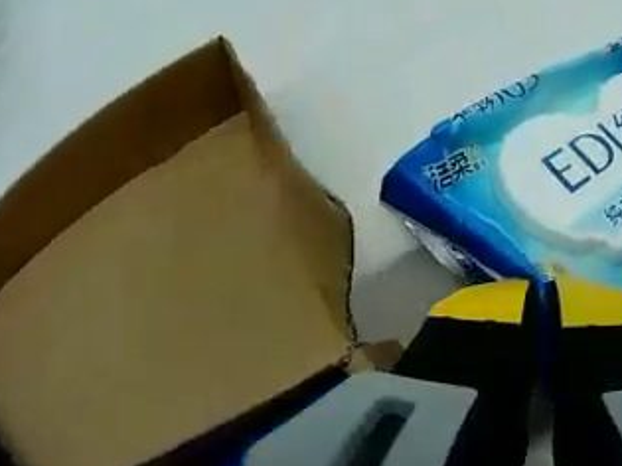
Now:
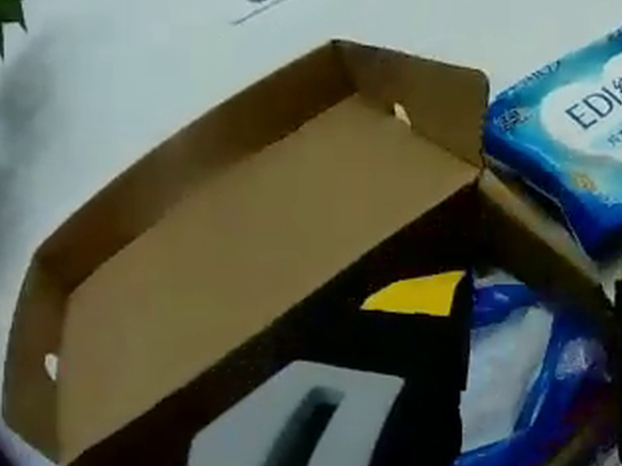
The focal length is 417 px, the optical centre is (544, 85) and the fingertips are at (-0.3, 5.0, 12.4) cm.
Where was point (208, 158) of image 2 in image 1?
[88, 180]
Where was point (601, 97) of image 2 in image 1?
[596, 140]
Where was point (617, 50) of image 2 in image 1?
[619, 67]
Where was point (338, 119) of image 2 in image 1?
[222, 147]
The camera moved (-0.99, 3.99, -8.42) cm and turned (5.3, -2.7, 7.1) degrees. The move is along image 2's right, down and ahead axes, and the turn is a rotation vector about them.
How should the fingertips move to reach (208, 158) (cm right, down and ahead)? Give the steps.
Same point in image 1: (88, 180)
Lens distortion: too large to triangulate
Depth ≈ 19.4 cm
Right of the camera ≈ -21.0 cm
Down from the camera ≈ 4.5 cm
From the fingertips = (right, down, depth) - fingertips = (-21.0, 4.5, 19.4) - (-0.3, 5.0, 12.4) = (-20.7, -0.5, 7.0) cm
Between the fingers? no
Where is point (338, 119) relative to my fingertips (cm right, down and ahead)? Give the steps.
Same point in image 1: (222, 147)
Lens distortion: too large to triangulate
Depth ≈ 23.2 cm
Right of the camera ≈ -12.6 cm
Down from the camera ≈ 2.0 cm
From the fingertips = (right, down, depth) - fingertips = (-12.6, 2.0, 23.2) - (-0.3, 5.0, 12.4) = (-12.3, -3.0, 10.8) cm
Between the fingers? no
